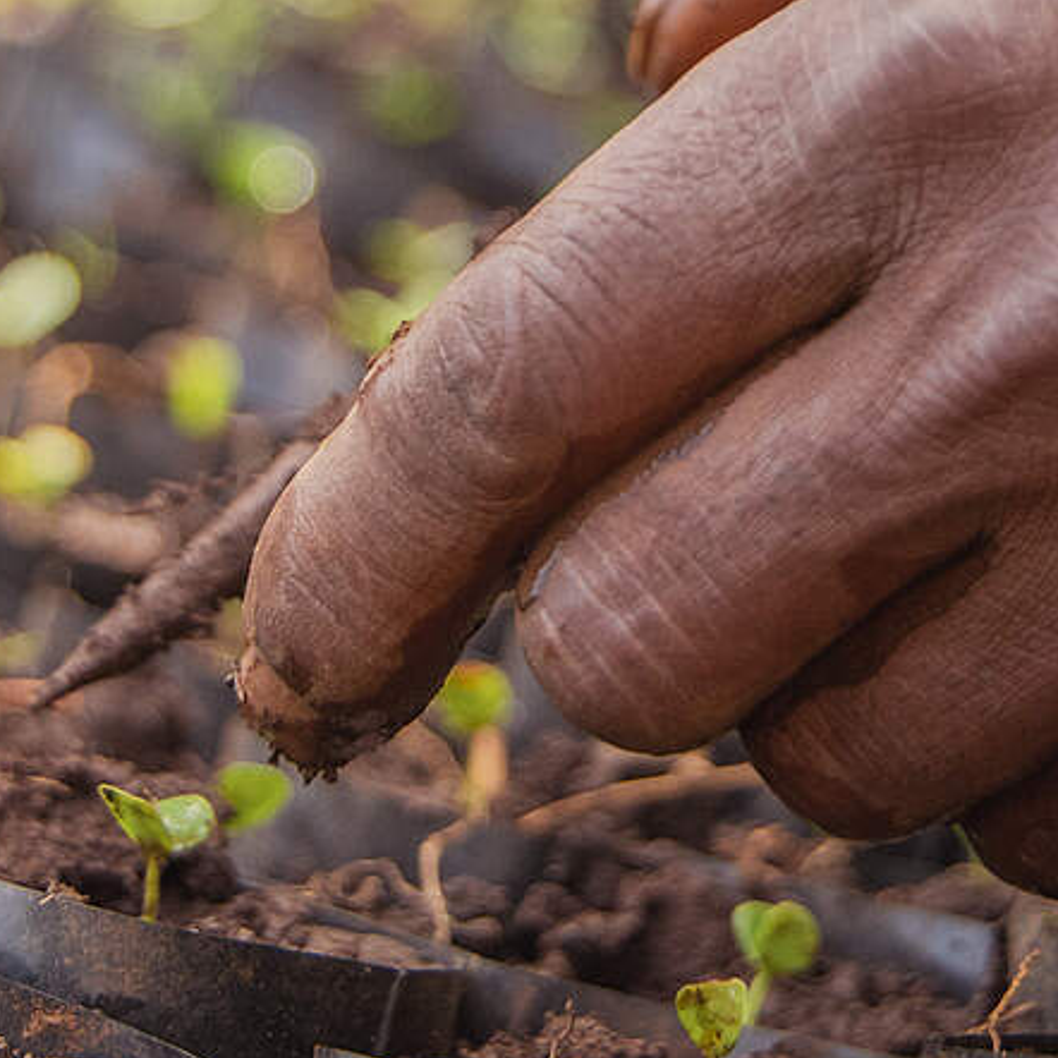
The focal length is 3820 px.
direct distance the seedling sprout at (750, 992)–the surface at (556, 319): 0.057 meters.
the seedling sprout at (750, 992) depth from viewpoint: 0.310 meters.
depth of the surface at (556, 319): 0.303 meters.
